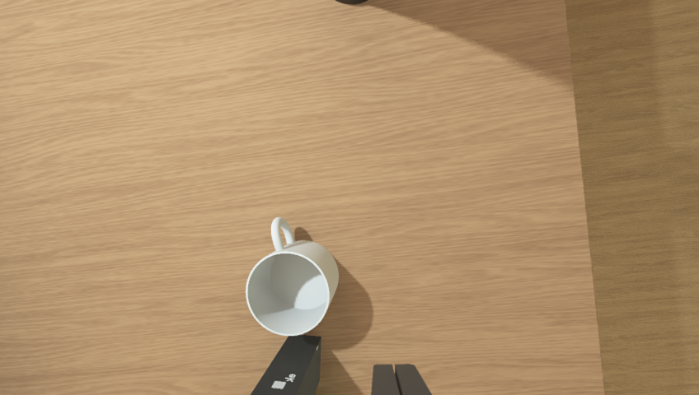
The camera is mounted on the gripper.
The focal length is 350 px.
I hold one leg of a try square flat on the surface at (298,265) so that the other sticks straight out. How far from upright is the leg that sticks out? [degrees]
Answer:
0
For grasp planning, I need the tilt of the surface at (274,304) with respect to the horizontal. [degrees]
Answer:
89
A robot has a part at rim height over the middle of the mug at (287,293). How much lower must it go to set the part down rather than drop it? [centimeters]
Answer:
7.4
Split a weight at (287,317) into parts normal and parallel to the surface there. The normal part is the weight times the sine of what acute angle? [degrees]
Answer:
1
